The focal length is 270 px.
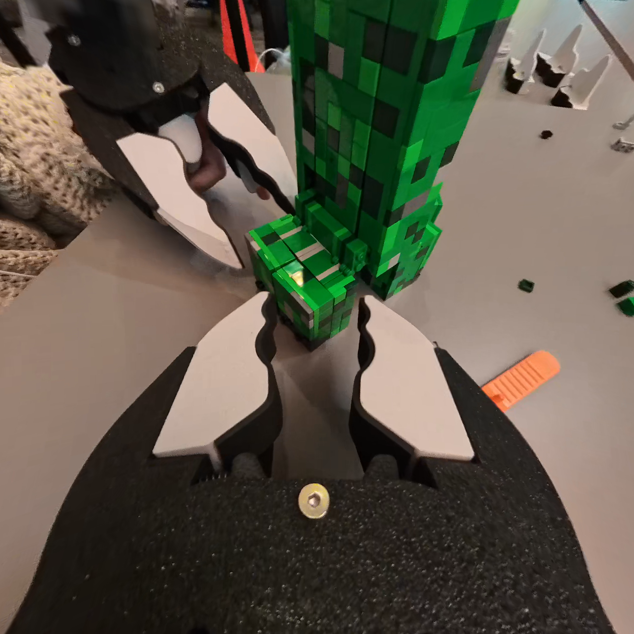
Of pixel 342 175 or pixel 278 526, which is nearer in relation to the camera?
pixel 278 526

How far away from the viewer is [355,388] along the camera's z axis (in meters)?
0.08

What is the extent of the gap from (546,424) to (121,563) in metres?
0.19

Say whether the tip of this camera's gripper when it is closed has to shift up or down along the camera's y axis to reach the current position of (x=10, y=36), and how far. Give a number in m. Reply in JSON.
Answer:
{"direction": "up", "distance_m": 1.580}

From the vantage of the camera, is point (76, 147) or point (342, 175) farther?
point (76, 147)

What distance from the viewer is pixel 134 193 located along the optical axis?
5.87 inches

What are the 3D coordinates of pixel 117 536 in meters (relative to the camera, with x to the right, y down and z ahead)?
(-0.036, 0.039, 0.048)

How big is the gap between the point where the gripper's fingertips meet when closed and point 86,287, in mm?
180

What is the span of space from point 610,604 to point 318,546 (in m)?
0.17

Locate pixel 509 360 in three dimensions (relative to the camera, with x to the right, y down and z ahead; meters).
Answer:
(0.121, 0.027, 0.168)

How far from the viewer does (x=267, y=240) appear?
0.15m

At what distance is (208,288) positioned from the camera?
0.20 m

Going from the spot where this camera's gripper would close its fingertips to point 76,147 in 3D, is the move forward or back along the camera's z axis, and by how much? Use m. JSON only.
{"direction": "forward", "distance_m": 0.086}

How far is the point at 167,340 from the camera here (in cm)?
17.6

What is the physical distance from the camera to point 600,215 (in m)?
0.23

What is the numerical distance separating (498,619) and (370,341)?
67mm

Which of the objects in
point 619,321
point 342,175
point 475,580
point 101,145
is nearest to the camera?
point 475,580

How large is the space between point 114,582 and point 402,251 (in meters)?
0.14

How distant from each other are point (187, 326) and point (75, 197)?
0.628 ft

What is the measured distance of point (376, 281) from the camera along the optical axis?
7.26 inches

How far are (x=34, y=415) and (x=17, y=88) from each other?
257 mm

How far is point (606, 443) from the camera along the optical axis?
0.14m

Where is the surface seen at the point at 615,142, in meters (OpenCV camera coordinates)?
(0.321, -0.188, 0.286)

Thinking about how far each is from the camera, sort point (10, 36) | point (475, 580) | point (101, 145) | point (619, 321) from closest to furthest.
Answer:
1. point (475, 580)
2. point (101, 145)
3. point (619, 321)
4. point (10, 36)

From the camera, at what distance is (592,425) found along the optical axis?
149 millimetres

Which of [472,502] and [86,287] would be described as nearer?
[472,502]

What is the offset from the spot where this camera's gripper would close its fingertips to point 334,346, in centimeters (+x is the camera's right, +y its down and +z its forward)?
(1.1, 2.9, 3.0)
